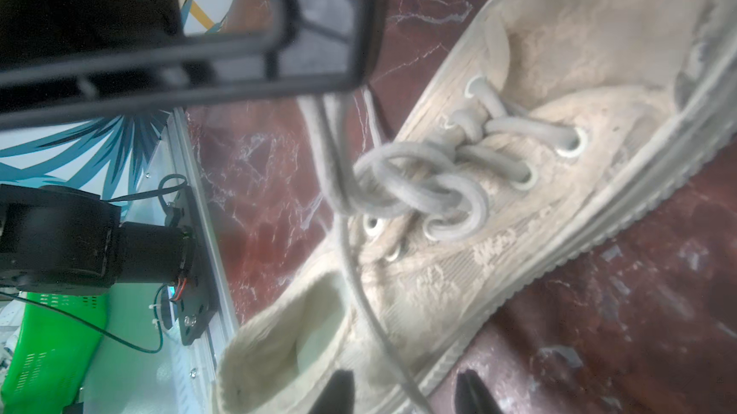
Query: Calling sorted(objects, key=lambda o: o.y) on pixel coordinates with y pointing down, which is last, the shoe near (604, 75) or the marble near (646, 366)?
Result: the marble
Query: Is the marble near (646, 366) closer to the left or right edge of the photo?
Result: right
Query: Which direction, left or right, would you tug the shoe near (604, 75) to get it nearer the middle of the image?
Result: left
